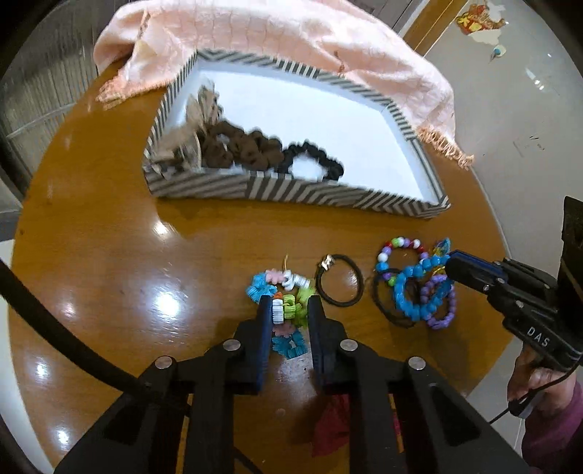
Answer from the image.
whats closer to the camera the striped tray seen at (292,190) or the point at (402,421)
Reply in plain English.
Weighing the striped tray seen at (292,190) against the point at (402,421) for camera distance, the nearer is the point at (402,421).

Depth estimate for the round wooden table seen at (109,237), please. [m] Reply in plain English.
The scene depth at the round wooden table seen at (109,237) is 0.134 metres.

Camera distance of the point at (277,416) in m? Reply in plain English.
The point at (277,416) sits 0.128 metres from the camera.

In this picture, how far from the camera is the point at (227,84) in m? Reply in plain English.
The camera sees the point at (227,84) at a depth of 0.232 metres.

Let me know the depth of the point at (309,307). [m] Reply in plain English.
Looking through the camera, the point at (309,307) is about 0.109 metres away.

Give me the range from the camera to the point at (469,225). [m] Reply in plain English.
The camera sees the point at (469,225) at a depth of 0.316 metres.

